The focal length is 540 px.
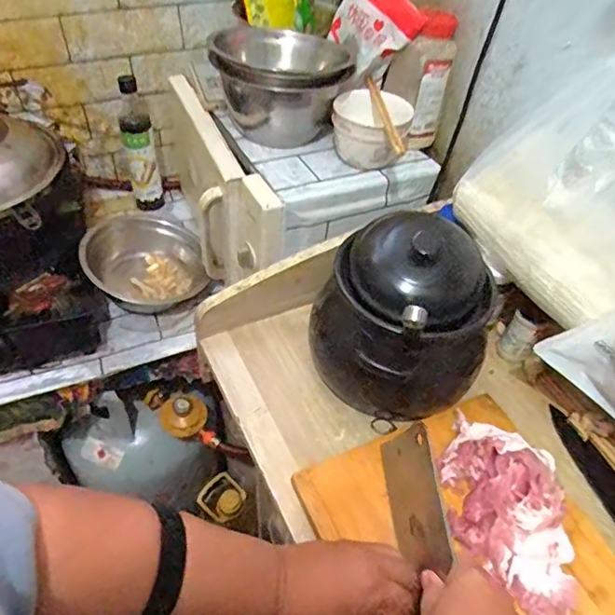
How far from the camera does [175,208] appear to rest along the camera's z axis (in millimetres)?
1110

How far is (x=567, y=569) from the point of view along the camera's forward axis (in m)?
0.506

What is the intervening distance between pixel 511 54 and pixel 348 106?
224 millimetres

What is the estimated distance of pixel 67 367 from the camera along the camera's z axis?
2.733 ft

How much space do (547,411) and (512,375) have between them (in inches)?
2.26

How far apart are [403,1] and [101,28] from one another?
50.3 cm

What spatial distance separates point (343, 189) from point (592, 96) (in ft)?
1.095

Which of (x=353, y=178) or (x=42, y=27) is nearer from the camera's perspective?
(x=353, y=178)

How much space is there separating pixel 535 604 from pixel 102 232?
795mm

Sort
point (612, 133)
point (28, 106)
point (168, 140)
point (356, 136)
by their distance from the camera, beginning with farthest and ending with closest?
point (168, 140), point (28, 106), point (356, 136), point (612, 133)

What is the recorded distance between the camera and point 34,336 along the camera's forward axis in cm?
80.6

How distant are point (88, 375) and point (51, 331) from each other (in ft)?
0.284

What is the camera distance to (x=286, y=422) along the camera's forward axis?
0.615 m

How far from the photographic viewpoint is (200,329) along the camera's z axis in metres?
0.662

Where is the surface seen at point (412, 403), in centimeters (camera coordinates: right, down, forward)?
(11.5, 10.5, 59.0)

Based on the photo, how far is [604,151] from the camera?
51.6 cm

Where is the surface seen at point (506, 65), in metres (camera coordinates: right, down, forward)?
(0.259, -0.315, 0.701)

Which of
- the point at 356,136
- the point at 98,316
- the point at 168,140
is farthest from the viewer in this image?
the point at 168,140

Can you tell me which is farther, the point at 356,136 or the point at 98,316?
the point at 98,316

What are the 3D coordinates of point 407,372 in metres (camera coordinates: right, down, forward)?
(0.106, 0.068, 0.568)

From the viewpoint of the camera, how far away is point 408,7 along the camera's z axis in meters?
0.734

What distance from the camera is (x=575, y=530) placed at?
535 millimetres

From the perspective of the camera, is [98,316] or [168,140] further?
[168,140]
